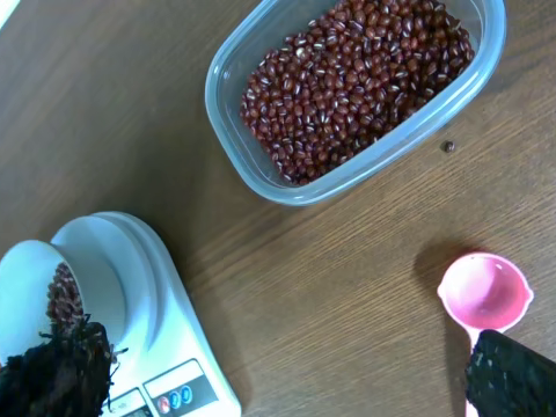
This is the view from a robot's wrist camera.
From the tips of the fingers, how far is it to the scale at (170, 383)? 26.7 cm
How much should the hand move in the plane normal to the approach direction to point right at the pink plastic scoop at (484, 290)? right by 11.3 cm, down by 6.6 cm
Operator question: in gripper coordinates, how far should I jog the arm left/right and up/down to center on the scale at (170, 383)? left by 10.5 cm, down by 19.3 cm
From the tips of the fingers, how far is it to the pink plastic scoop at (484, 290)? 17.2 cm
